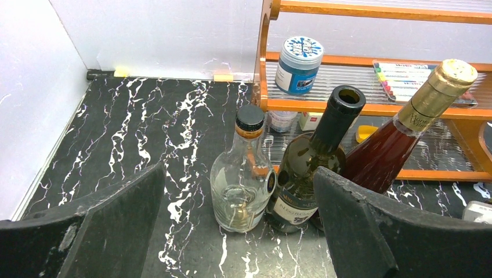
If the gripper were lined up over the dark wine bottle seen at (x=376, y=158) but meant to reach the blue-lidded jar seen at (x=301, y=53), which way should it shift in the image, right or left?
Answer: Left.
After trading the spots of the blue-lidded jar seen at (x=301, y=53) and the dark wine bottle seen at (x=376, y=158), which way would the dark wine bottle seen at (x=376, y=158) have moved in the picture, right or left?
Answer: Left.
